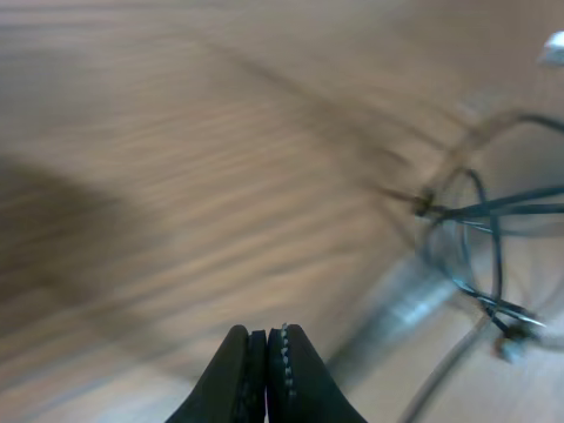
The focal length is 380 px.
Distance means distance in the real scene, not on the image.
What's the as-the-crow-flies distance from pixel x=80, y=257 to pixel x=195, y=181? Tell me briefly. It's about 7 centimetres.
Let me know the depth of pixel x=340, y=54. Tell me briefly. About 31 centimetres from the camera.
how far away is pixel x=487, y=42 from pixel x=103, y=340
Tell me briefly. I get 49 centimetres.
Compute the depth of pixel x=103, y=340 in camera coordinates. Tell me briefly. Pixel x=103, y=340 sits about 16 centimetres away.
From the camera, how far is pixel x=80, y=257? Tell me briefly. Close to 17 centimetres.
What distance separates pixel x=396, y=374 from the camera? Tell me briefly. Roughly 23 centimetres.
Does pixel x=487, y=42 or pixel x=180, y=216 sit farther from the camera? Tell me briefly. Pixel x=487, y=42 is further.
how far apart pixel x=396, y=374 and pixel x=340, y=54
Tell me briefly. About 24 centimetres apart.
